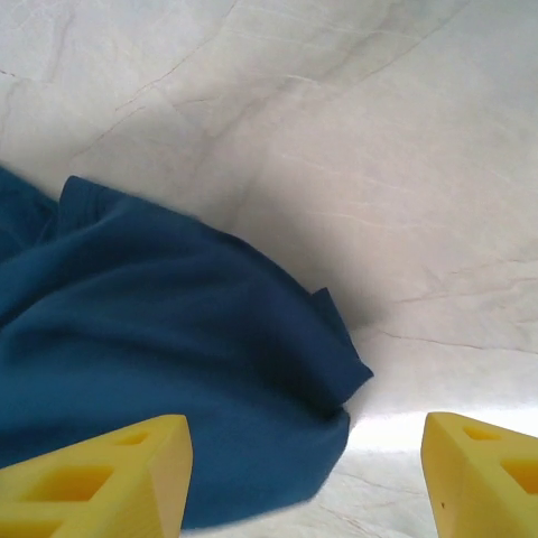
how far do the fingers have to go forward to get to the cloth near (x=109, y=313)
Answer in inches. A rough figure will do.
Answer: 4 in
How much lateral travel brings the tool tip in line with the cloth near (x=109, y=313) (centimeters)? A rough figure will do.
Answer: left by 8 cm
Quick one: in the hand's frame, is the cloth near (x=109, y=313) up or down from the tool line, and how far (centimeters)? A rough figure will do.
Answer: down by 3 cm
